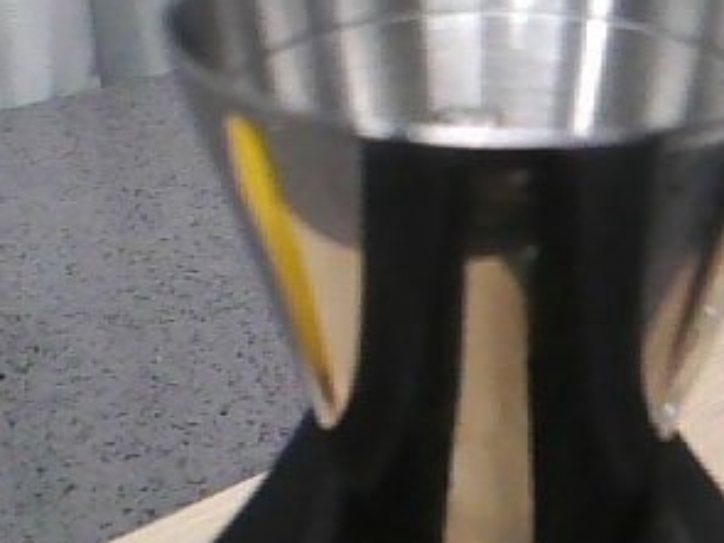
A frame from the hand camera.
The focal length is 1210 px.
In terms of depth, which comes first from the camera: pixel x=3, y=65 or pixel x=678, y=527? Should be pixel x=678, y=527.
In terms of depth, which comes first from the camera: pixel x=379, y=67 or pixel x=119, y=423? Should be pixel x=379, y=67.
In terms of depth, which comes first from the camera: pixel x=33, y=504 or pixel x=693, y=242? Should be pixel x=693, y=242.
